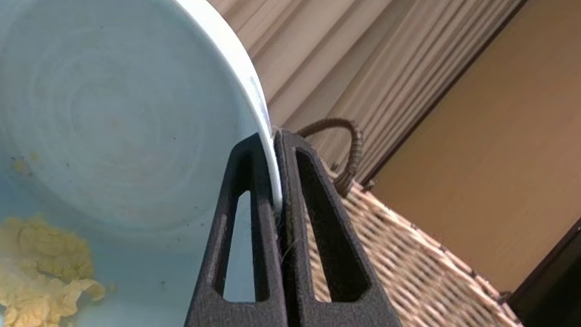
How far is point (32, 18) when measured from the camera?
14.8 cm

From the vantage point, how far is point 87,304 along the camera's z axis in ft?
0.570

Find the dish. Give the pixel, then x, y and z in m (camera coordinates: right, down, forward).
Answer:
(48,120), at (-0.089, -0.016, 0.171)

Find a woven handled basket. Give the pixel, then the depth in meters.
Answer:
(427, 287), 0.475 meters

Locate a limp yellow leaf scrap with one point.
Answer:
[12, 263]

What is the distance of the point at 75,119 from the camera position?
17.2 centimetres

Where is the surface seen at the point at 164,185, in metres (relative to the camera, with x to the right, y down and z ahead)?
(-0.049, 0.009, 0.183)

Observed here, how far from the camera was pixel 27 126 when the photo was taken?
0.171m

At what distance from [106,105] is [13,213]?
2.18 inches

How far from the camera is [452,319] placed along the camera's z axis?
0.475 metres

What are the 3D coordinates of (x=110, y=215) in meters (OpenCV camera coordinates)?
(-0.073, 0.021, 0.190)

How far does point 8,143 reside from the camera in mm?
171

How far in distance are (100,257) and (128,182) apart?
33mm

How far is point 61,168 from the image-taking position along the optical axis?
181 millimetres

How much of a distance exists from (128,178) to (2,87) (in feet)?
0.180

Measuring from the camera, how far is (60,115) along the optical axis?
0.170 m
